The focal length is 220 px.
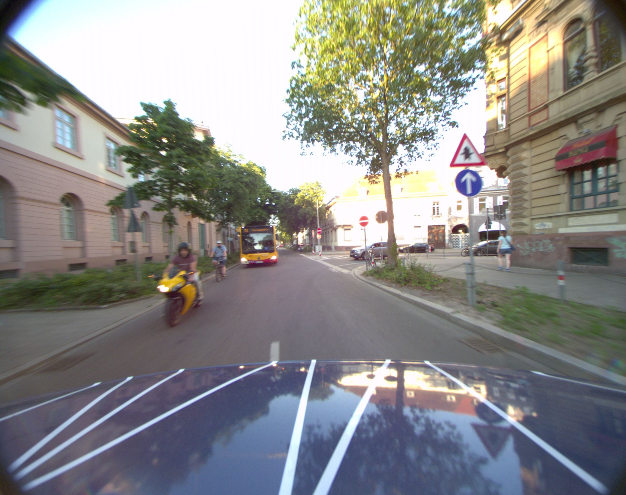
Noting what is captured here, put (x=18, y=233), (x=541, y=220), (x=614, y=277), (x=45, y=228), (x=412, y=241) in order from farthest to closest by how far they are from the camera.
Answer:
(x=412, y=241)
(x=45, y=228)
(x=18, y=233)
(x=541, y=220)
(x=614, y=277)

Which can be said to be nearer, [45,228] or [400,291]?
[400,291]

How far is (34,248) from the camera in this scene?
9395mm

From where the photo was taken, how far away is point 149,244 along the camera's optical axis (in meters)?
17.9

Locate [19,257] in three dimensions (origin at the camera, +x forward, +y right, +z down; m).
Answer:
(8.92, -11.96, 0.31)

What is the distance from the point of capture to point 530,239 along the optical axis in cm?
840

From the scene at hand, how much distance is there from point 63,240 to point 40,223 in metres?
1.73

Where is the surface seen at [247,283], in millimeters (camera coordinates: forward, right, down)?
(9621, -2902, 1482)

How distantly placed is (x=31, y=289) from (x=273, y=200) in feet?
102

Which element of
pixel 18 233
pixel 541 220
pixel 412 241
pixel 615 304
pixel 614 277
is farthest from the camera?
pixel 412 241

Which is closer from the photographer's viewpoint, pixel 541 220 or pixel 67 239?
pixel 541 220

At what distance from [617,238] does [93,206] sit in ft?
72.5

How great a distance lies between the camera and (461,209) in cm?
3738

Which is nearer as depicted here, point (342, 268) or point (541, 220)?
point (541, 220)

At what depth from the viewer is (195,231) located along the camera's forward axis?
84.8 feet

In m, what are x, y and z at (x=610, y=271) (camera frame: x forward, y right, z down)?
(6.35, 8.55, 0.61)

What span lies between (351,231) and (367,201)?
5424 millimetres

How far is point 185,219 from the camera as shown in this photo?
22.3 metres

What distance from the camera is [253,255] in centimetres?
1510

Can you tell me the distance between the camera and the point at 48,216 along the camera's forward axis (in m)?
10.0

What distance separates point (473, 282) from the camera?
24.3 feet

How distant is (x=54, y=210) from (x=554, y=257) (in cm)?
2079

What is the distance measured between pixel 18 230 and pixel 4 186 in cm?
170
